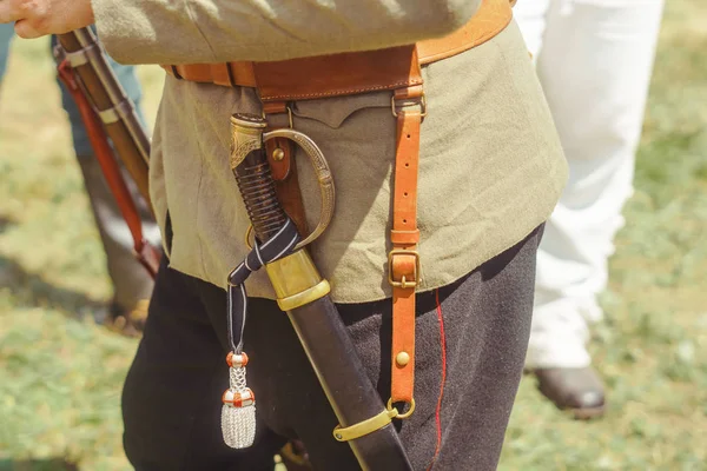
please estimate depth for the brown shoe at (573,390)
I need it in feet. A rough figure will do.
7 feet.
What's the as-the-crow-flies distance from the sword hilt at (263,179) to the brown shoe at (573,390) (feet)? A rough figure will do.
4 feet.
Who's closer to the camera, the rifle or the silver tassel?
The silver tassel.
Looking at this photo, what's the depth of the surface at (622,152) (feet)? A rough figure will do.
7 feet.
